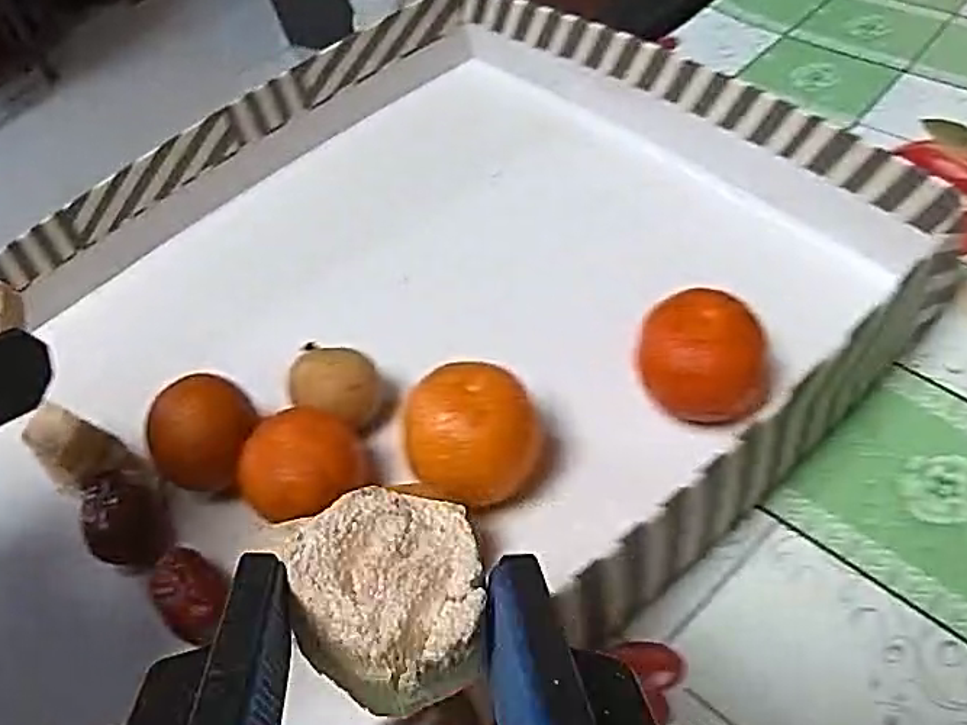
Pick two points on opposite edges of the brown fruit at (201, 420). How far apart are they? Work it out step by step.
True span ≈ 3.0 cm
Endpoints: (176, 484), (219, 376)
Apparent span = sqrt((219 - 176)^2 + (484 - 376)^2) = 116 px
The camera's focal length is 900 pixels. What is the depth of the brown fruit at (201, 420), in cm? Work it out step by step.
Depth = focal length * true span / apparent span = 900 * 3.0 / 116 = 23.3 cm
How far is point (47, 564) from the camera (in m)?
0.241
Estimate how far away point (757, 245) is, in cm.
24.6
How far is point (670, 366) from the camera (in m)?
0.202
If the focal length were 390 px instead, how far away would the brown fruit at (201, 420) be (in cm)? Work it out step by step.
Depth = focal length * true span / apparent span = 390 * 3.0 / 116 = 10.1 cm
